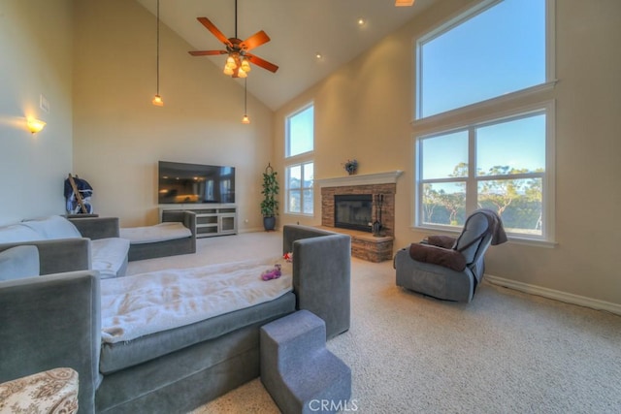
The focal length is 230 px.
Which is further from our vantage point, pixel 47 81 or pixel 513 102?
pixel 47 81

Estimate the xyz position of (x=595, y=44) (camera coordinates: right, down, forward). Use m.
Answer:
(2.93, -1.68, 2.37)

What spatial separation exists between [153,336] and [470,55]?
4.79 meters

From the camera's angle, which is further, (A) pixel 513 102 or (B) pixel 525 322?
(A) pixel 513 102

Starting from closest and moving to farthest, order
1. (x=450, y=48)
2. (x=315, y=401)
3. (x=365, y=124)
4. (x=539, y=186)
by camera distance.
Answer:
(x=315, y=401)
(x=539, y=186)
(x=450, y=48)
(x=365, y=124)

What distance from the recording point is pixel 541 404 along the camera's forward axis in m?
1.30

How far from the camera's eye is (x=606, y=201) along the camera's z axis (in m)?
2.32

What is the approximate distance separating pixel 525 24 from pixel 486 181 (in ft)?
6.38

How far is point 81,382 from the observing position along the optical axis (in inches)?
38.2

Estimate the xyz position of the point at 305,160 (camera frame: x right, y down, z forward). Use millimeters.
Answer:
(-149, -1305, 6441)

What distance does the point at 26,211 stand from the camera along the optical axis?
3.02 m

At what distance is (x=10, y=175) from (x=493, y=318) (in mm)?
5384

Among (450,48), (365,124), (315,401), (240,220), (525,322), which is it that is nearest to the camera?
(315,401)

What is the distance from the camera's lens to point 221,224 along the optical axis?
6461 mm

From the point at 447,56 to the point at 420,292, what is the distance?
3.59 metres

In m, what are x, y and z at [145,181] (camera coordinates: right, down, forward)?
(-4.04, -0.62, 5.61)

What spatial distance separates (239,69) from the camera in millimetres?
3434

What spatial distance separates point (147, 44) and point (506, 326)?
8275mm

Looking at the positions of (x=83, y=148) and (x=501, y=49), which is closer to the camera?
(x=501, y=49)

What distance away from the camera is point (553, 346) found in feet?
5.83

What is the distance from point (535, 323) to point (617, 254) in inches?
45.7

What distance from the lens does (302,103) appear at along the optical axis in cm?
638

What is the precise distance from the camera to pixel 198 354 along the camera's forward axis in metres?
1.27
